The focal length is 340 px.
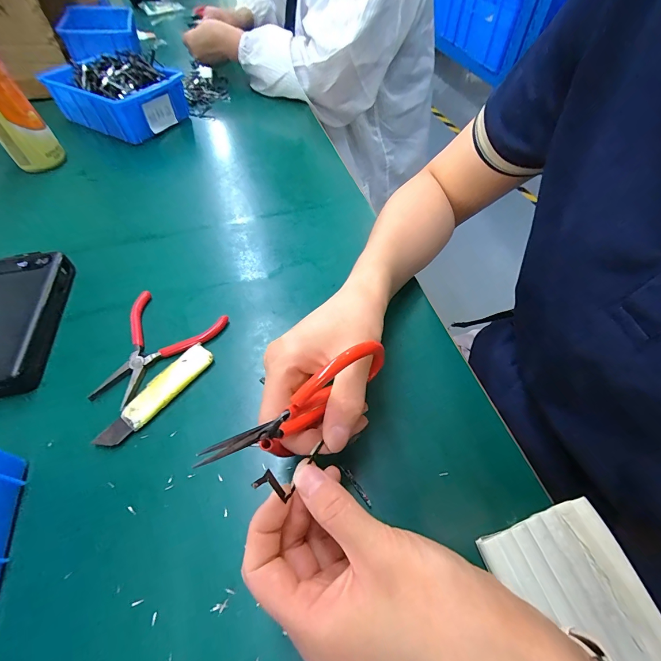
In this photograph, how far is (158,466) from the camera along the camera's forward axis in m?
0.252

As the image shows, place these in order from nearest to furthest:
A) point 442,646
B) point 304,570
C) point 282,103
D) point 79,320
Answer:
point 442,646
point 304,570
point 79,320
point 282,103

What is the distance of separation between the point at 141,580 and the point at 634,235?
0.365 metres

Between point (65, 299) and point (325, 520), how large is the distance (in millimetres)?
346

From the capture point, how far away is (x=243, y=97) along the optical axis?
657 millimetres

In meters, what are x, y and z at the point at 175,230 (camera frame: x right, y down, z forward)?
(-0.191, -0.123, 0.415)

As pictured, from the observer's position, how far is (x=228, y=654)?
0.192 meters

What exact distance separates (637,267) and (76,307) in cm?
46.1

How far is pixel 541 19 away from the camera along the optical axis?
147.4 cm

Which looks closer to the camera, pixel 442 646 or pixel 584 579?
pixel 442 646

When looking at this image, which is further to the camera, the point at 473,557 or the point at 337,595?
the point at 473,557

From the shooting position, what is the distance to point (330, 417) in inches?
7.53

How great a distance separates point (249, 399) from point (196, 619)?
14.1cm

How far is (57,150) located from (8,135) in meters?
0.055

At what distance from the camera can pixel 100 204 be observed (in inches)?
17.67

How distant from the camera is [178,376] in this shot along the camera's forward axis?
0.938 ft

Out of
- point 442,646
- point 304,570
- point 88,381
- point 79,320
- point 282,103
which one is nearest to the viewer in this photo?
point 442,646

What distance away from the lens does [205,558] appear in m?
0.220

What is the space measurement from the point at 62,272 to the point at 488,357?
0.484 metres

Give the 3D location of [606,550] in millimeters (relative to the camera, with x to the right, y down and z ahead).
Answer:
(168, 134, 206)

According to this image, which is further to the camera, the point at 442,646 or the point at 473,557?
the point at 473,557

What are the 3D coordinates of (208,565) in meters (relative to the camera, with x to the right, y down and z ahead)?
(-0.079, 0.151, 0.218)

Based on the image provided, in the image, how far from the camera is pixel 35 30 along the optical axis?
60.4cm
